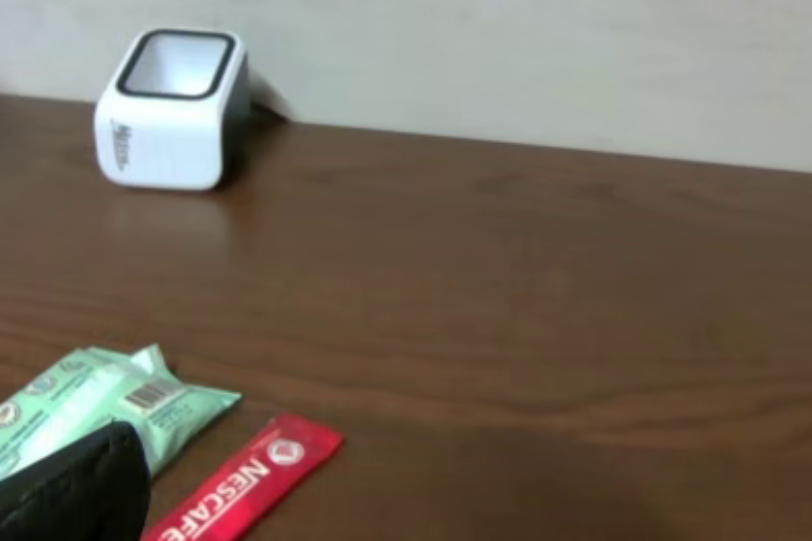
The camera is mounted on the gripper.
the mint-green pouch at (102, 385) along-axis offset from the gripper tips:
0.164 m
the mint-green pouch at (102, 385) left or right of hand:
left
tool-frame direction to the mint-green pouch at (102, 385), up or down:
down
